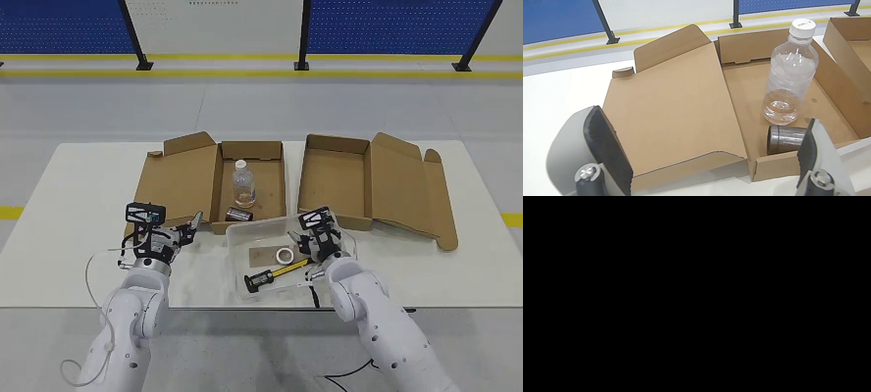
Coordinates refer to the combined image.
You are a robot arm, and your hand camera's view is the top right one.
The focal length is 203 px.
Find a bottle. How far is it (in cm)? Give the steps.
Pixel: (788, 81)
Endpoints: (770, 68), (814, 75)
Span in pixels = √((814 − 770)² + (75 − 68)²) = 45 px
Actual span ≈ 6.1 cm
Distance from the camera = focal length × actual span / span in pixels = 203 × 6.1 / 45 = 27.5 cm
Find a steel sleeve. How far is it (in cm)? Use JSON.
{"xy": [785, 138], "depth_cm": 29.6}
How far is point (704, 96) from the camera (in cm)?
36.2
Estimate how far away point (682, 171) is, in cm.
26.1
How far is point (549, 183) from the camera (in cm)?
33.1
